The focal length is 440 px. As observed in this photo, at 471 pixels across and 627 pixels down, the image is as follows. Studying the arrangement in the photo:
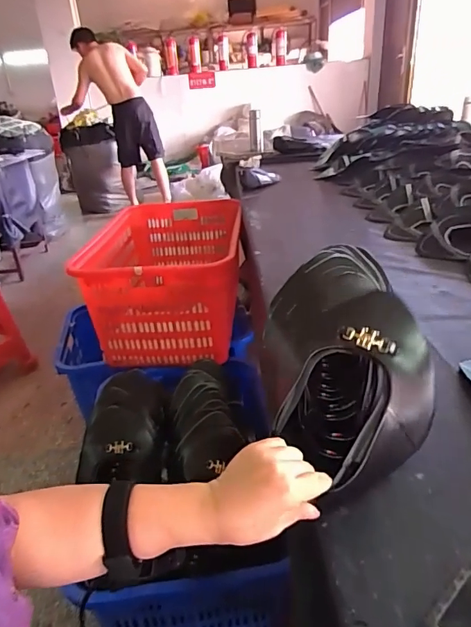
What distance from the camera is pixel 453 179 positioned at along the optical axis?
1.193 meters

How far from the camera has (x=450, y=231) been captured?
3.373 feet

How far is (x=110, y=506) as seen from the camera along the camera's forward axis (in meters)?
0.367

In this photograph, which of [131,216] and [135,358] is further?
[131,216]

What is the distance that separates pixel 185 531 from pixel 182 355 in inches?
35.33

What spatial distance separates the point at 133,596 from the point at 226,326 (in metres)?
0.684

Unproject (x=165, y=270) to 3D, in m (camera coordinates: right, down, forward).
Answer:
(-0.177, -0.108, 1.080)

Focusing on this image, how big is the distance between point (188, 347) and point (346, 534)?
852 millimetres

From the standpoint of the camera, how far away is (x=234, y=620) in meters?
0.863

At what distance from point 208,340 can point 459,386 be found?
73.6 cm

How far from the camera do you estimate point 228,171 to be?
1.951 metres

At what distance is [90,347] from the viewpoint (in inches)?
63.50

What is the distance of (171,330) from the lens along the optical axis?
1214 millimetres

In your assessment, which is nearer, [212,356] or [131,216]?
[212,356]

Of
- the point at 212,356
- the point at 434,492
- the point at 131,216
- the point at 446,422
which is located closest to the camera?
the point at 434,492

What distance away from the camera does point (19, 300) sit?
7.709 feet

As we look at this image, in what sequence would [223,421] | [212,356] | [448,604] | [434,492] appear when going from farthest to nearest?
[212,356] > [223,421] > [434,492] > [448,604]

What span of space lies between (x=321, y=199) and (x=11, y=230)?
1966mm

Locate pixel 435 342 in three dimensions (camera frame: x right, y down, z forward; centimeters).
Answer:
(29.8, 4.2, 66.6)

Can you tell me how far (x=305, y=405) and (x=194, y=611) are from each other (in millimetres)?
579

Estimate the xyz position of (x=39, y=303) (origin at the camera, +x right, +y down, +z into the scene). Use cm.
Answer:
(-106.2, -5.6, 232.4)

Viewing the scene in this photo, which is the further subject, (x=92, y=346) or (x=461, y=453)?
(x=92, y=346)

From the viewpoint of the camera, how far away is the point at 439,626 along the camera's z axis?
339mm
